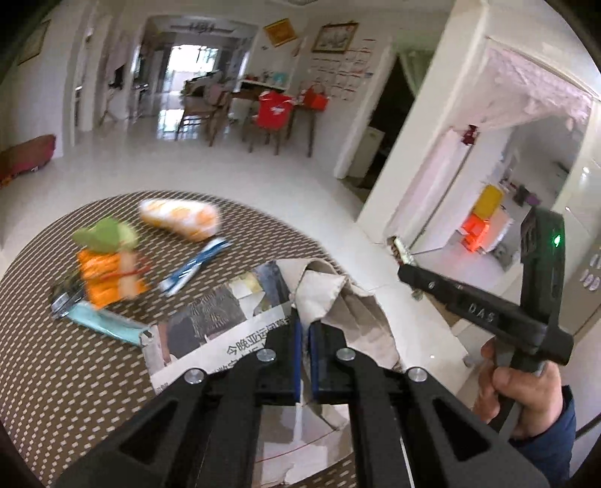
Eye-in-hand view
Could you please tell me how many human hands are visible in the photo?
There is one human hand visible.

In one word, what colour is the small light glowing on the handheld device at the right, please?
Green

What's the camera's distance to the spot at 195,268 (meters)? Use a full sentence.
The spot at 195,268 has a depth from the camera of 0.24 m.

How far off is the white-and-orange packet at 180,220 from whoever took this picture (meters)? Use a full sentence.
From where the picture was taken, the white-and-orange packet at 180,220 is about 0.26 m away.

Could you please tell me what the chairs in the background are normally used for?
They are normally used for sitting on.

